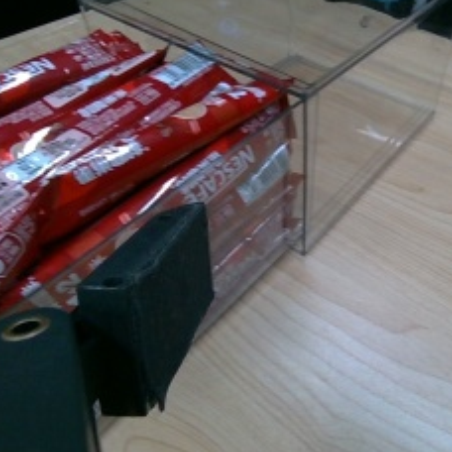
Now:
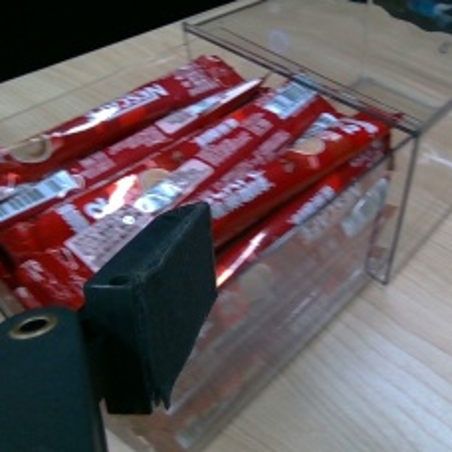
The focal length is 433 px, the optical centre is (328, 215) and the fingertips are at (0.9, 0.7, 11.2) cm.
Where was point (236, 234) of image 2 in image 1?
[111, 201]
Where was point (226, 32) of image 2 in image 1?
[128, 7]
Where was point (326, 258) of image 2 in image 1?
[222, 226]
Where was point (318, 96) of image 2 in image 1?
[215, 66]
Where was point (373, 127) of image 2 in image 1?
[261, 92]
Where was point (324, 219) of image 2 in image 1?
[211, 184]
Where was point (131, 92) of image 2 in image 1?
[15, 66]
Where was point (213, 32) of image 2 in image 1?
[111, 7]
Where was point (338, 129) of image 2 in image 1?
[224, 95]
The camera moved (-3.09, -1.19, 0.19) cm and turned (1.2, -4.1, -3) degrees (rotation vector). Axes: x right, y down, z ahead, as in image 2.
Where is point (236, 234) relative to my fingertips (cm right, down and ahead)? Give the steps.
Same point in image 1: (111, 201)
Lens distortion: small
Without the rotation = (111, 201) rotated by (-1.2, 4.1, 3) degrees = (149, 200)
Shift in x = 149 - 236 = -87 px
Pixels from centre = 149 - 328 = -179 px
Depth = (focal length × move right - pixels from centre × move ahead) / shift = (433 × (-3.09) - (-179) × 0.19) / (-87) = (-1337.97 - (-34.01)) / (-87) = -1303.96 / (-87) = 15.0 cm
Right of the camera = (x - centre x) × depth / focal length = (236 - 328) × 15.0 / 433 = -3.2 cm
Down from the camera = (y - centre y) × depth / focal length = (234 - 215) × 15.0 / 433 = 0.7 cm
From the fingertips = (right, down, depth) - fingertips = (-3.2, 0.7, 15.0) - (0.9, 0.7, 11.2) = (-4.1, 0.0, 3.8) cm
Would the fingertips close on that exact spot? no
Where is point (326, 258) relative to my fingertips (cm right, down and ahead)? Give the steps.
Same point in image 1: (222, 226)
Lens distortion: small
Without the rotation = (222, 226) rotated by (-1.2, 4.1, 3) degrees = (254, 230)
Shift in x = 254 - 326 = -72 px
Pixels from centre = 254 - 328 = -74 px
Depth = (focal length × move right - pixels from centre × move ahead) / shift = (433 × (-3.09) - (-74) × 0.19) / (-72) = (-1337.97 - (-14.06)) / (-72) = -1323.91 / (-72) = 18.4 cm
Right of the camera = (x - centre x) × depth / focal length = (326 - 328) × 18.4 / 433 = -0.1 cm
Down from the camera = (y - centre y) × depth / focal length = (258 - 215) × 18.4 / 433 = 1.8 cm
From the fingertips = (right, down, depth) - fingertips = (-0.1, 1.8, 18.4) - (0.9, 0.7, 11.2) = (-1.0, 1.1, 7.2) cm
Would the fingertips close on that exact spot? no
